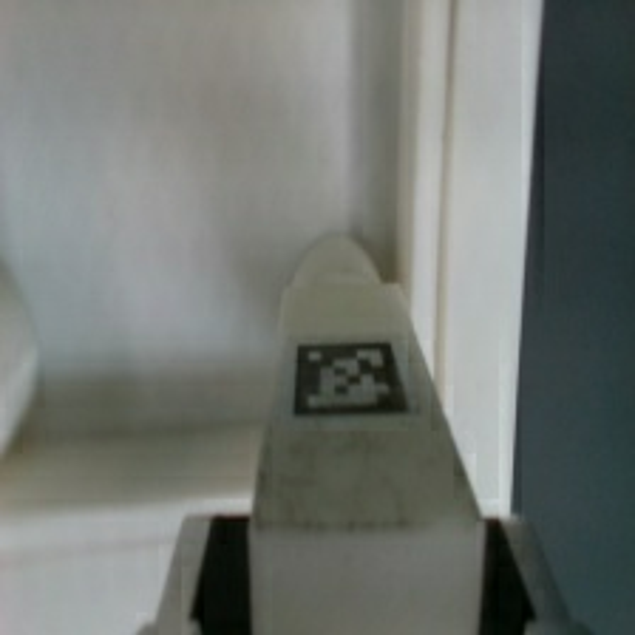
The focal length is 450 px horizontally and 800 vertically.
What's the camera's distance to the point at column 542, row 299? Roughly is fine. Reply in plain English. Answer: 6 inches or so.
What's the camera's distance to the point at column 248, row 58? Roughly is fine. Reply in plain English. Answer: 5 inches or so.
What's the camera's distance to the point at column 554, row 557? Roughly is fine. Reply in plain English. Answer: 7 inches or so.
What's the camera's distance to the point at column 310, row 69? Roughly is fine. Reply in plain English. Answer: 5 inches or so.
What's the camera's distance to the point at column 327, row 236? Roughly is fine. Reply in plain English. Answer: 6 inches or so.
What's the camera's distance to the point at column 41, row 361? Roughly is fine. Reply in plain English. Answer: 6 inches or so.
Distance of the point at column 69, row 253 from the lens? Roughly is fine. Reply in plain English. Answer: Its depth is about 6 inches.
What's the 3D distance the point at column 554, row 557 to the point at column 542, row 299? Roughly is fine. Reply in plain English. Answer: Around 2 inches, point to point.
